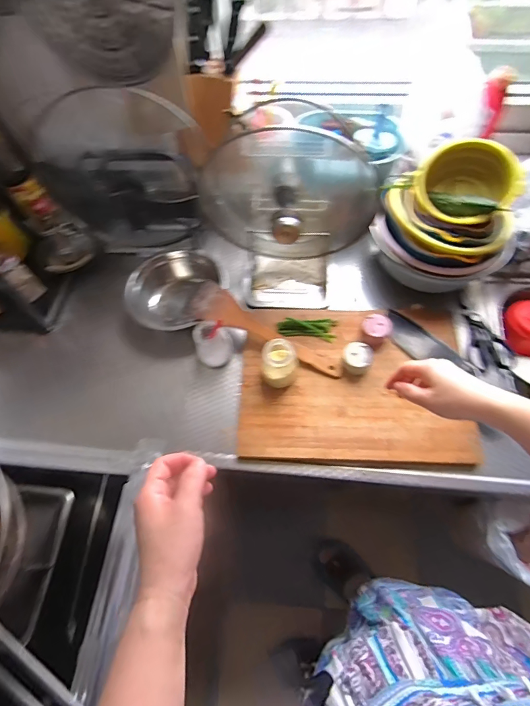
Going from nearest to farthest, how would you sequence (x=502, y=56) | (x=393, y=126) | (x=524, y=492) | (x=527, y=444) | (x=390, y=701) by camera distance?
(x=390, y=701)
(x=527, y=444)
(x=524, y=492)
(x=393, y=126)
(x=502, y=56)

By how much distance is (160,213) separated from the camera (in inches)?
29.63

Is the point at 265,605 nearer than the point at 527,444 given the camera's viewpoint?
No

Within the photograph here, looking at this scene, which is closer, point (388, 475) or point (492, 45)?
point (388, 475)

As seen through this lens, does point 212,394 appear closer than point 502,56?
Yes

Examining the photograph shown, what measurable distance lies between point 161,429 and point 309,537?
881 millimetres

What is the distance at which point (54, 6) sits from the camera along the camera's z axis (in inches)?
23.74

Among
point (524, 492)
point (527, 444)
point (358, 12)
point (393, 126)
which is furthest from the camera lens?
point (358, 12)

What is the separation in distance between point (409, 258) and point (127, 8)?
611mm

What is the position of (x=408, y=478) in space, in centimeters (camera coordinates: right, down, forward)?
(24.0, 21.0, 65.3)

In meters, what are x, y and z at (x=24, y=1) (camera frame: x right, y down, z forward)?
(-0.369, -0.540, 0.599)

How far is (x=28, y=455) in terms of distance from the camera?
2.286 ft

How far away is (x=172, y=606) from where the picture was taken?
29.7 cm

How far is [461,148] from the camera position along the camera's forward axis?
0.683m

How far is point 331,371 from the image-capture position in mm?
718

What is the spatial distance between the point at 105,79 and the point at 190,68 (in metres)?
0.151

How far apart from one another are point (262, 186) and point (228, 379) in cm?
39.5

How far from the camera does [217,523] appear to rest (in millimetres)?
1336

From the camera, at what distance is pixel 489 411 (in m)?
0.422

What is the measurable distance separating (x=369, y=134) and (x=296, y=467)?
68.7cm

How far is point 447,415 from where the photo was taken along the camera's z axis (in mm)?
461

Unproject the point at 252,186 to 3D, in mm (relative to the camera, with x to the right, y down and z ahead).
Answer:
(-24, -331, 775)

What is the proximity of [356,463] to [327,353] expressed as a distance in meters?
0.204
